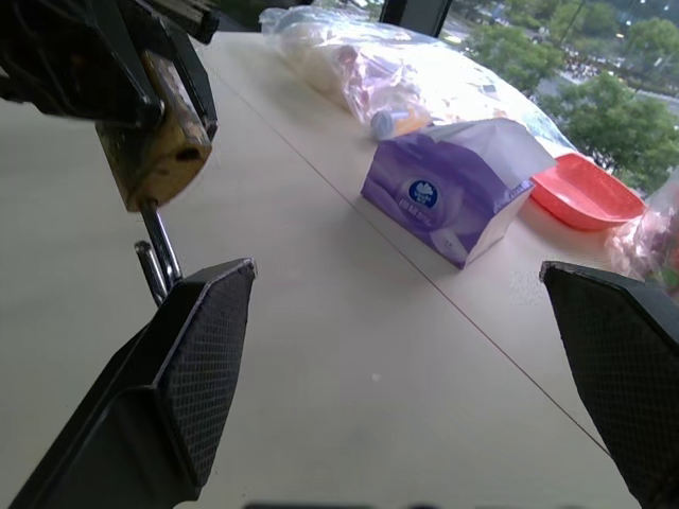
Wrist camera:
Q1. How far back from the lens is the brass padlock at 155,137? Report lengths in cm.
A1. Roughly 9.9 cm.

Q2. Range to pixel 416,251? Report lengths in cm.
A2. Maybe 34.8 cm.

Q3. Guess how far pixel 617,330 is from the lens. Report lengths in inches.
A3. Close to 2.9 in.

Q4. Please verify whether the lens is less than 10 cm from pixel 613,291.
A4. yes

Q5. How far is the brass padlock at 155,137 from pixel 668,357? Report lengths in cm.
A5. My estimate is 10.8 cm.

